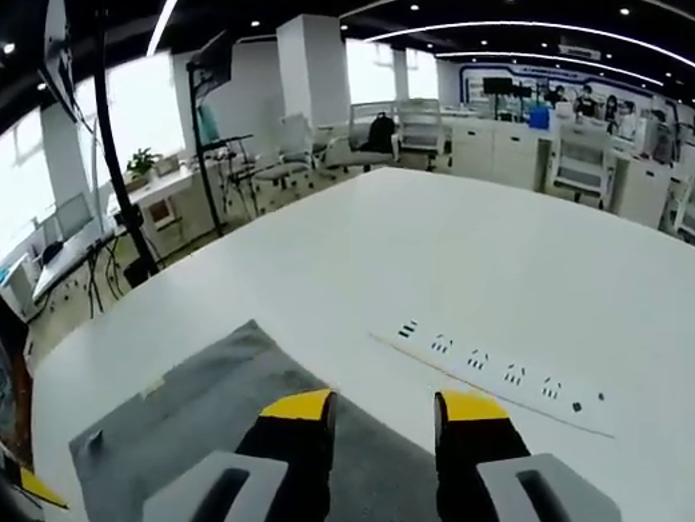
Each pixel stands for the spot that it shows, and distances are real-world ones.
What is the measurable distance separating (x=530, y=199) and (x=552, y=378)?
1.725ft

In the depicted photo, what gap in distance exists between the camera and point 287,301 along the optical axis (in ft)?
1.248

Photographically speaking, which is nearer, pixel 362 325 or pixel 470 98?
pixel 362 325

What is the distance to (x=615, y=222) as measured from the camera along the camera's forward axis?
441 mm

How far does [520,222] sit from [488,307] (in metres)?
0.282

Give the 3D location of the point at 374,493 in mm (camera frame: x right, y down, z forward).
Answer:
(15, 173, 158)

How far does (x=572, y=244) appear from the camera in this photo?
39.1cm

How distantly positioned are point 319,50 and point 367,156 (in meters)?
2.525

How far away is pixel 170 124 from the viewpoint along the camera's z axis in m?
3.185

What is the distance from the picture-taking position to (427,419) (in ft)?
0.681

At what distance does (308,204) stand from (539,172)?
7.133 feet

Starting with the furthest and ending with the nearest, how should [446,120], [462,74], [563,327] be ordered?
[462,74] → [446,120] → [563,327]

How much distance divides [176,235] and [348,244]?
2886 millimetres

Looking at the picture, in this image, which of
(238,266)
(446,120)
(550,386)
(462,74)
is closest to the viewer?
(550,386)

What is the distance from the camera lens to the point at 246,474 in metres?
0.054

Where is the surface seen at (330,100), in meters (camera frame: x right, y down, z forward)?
(-0.313, -2.423, 3.800)

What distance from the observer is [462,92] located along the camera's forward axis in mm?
5802

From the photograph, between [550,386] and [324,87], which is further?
[324,87]

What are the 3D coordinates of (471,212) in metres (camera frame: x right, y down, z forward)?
(0.256, -0.102, 0.544)

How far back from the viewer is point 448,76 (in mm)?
5593

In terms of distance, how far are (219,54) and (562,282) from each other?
1.834 meters

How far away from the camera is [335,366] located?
0.902ft
